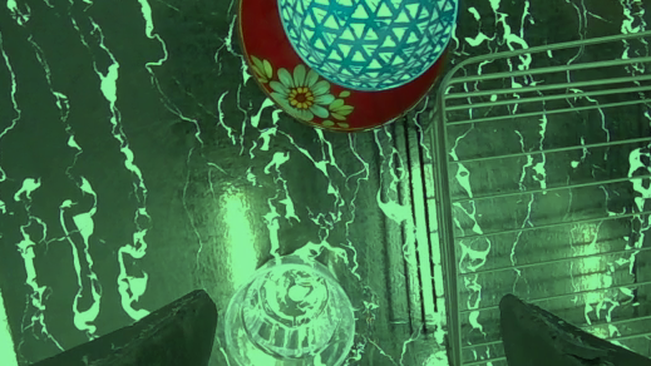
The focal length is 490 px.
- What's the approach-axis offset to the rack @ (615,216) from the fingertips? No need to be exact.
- about 20 cm
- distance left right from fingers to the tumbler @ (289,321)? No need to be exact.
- left 6 cm
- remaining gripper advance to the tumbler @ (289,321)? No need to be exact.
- about 12 cm
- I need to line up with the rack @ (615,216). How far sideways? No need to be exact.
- right 22 cm
